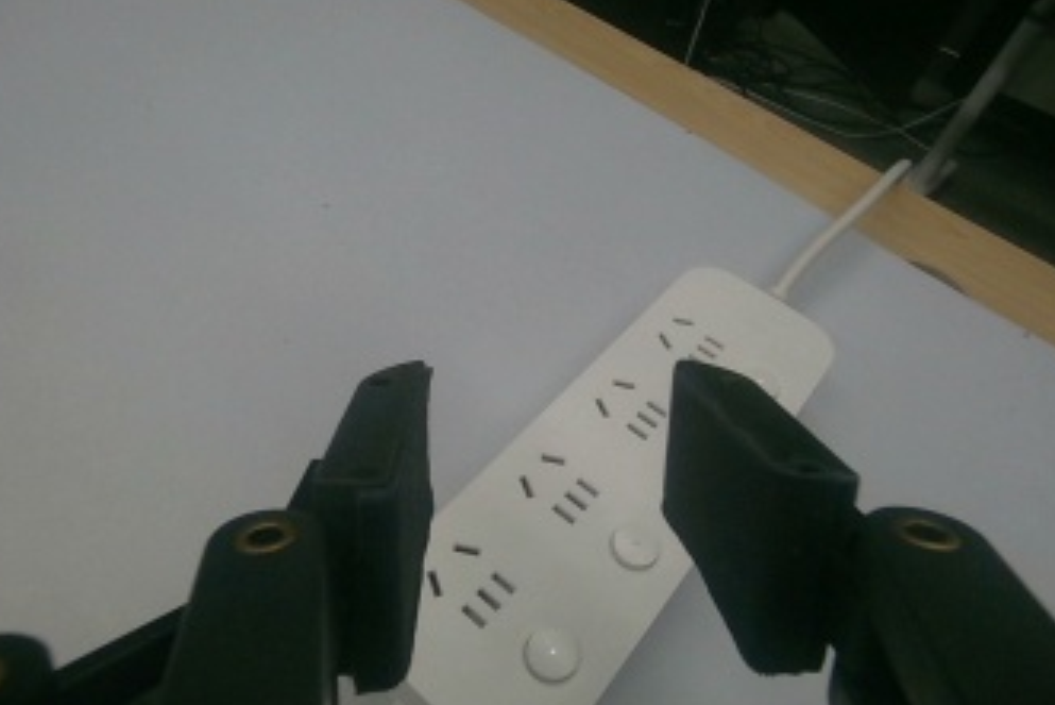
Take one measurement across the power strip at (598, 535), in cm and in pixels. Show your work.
Physical size ≈ 6.5 cm
Endpoints: (494, 463), (674, 589)
Size in pixels = √((674 − 494)² + (589 − 463)²) = 220 px
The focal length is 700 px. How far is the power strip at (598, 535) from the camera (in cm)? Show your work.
Distance = focal length × physical size ÷ size in pixels = 700 × 6.5 ÷ 220 = 20.7 cm
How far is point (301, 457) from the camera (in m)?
0.250
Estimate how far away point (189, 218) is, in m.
0.320
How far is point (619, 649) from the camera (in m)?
0.188
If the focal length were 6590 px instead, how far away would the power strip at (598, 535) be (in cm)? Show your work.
Distance = focal length × physical size ÷ size in pixels = 6590 × 6.5 ÷ 220 = 194.7 cm
